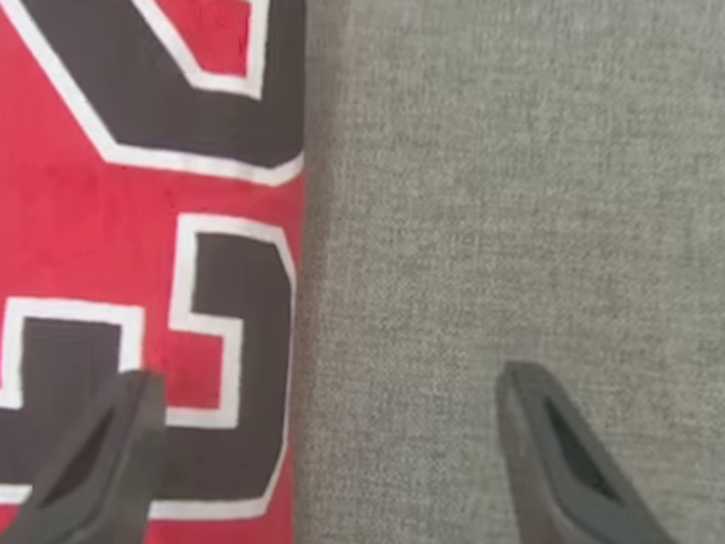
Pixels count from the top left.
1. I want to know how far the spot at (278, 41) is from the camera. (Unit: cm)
The depth is 13.0 cm.
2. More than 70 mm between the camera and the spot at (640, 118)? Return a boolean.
true
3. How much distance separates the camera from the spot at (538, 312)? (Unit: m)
Estimated at 0.142 m.
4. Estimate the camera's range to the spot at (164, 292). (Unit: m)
It's 0.118 m away.
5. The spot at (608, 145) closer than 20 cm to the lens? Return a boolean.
true
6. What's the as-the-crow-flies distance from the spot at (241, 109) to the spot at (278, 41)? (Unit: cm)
Best guess: 1.3 cm.
